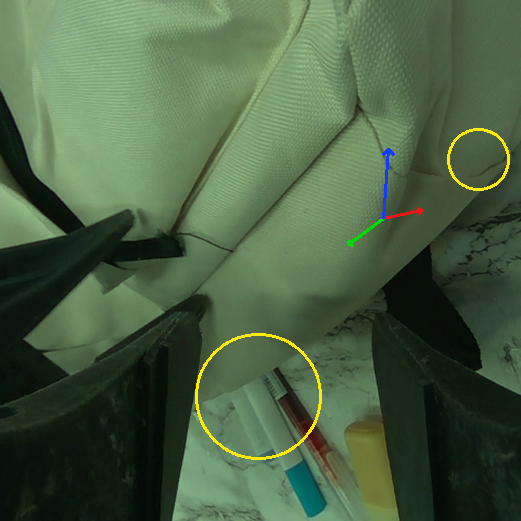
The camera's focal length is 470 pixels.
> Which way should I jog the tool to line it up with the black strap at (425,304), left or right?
Right.
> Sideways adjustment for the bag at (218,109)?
0.021 m to the left.
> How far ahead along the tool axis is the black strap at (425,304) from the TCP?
0.034 m.
